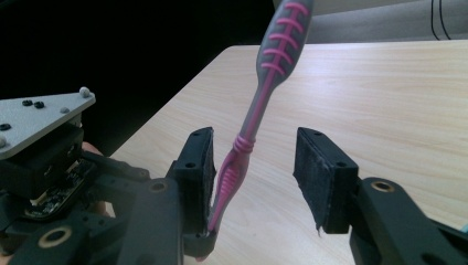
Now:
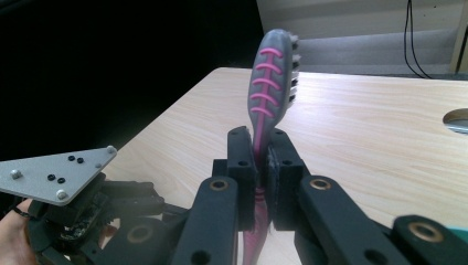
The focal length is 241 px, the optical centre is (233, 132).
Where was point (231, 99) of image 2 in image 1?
[245, 78]
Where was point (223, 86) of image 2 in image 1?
[235, 65]
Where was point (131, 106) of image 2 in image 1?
[142, 93]
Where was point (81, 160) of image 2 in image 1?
moved
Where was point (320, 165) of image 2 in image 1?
[349, 142]
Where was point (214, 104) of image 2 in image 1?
[227, 84]
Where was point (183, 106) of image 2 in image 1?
[195, 88]
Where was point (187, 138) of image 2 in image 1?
[200, 121]
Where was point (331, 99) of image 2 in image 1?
[357, 71]
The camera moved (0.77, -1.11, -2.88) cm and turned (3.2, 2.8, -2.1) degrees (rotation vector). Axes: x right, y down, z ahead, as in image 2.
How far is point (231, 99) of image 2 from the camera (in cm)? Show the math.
Match in image 1: (245, 78)
Lens distortion: small
Without the rotation = (245, 78) rotated by (-3.2, -2.8, 2.1) degrees = (235, 92)
Disparity in y = 92 - 99 = -7 px, too small to triangulate
Depth by eye ~ 53.5 cm
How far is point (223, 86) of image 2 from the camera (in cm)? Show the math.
Match in image 1: (235, 65)
Lens distortion: small
Without the rotation = (235, 65) rotated by (-3.2, -2.8, 2.1) degrees = (225, 79)
Disparity in y = 79 - 86 = -7 px, too small to triangulate
Depth by eye ~ 59.5 cm
